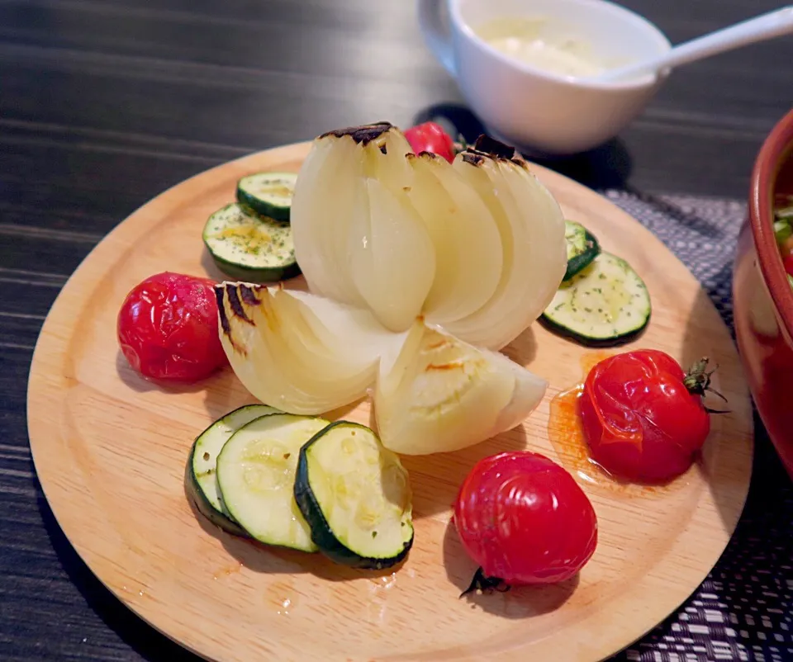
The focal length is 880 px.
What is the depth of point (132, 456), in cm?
25.5
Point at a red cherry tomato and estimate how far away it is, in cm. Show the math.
Location: (524, 520)
Opposite edges: (464, 482), (585, 561)
Size in the image = √((585 − 464)² + (561 − 482)²) = 145 px
Actual size ≈ 3.7 cm
Depth = focal length × actual size / size in the image = 880 × 3.7 / 145 = 22.5 cm
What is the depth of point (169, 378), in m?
0.270
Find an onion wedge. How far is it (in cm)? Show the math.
Location: (518, 244)
Opposite edges: (508, 343), (513, 150)
Size in the image = √((513 − 508)² + (343 − 150)²) = 193 px
Actual size ≈ 5.6 cm
Depth = focal length × actual size / size in the image = 880 × 5.6 / 193 = 25.5 cm
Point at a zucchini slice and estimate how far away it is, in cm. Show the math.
Location: (354, 497)
Opposite edges: (326, 427), (384, 566)
Size in the image = √((384 − 326)² + (566 − 427)²) = 151 px
Actual size ≈ 4.0 cm
Depth = focal length × actual size / size in the image = 880 × 4.0 / 151 = 23.3 cm
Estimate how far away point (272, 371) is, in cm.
24.6
